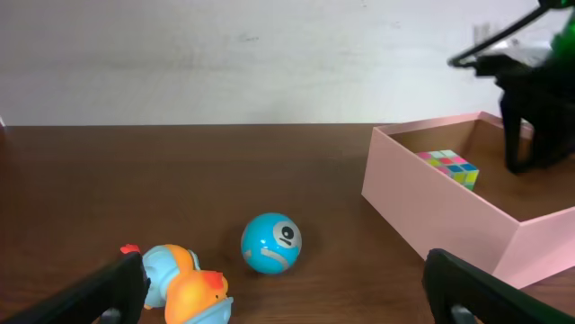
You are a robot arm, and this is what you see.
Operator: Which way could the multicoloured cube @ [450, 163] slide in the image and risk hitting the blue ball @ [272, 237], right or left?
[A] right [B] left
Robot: B
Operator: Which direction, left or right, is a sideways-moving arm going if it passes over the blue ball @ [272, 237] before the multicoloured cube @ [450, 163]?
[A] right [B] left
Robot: A
